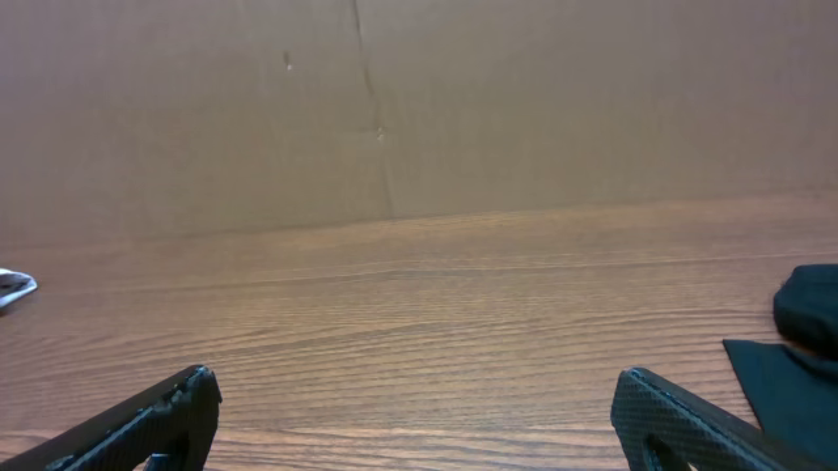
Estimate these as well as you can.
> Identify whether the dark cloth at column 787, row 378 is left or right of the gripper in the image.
Right
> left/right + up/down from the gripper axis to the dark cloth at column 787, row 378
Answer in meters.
0.263 m to the right; 0.146 m down
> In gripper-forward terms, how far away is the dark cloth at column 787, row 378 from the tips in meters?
About 0.159 m
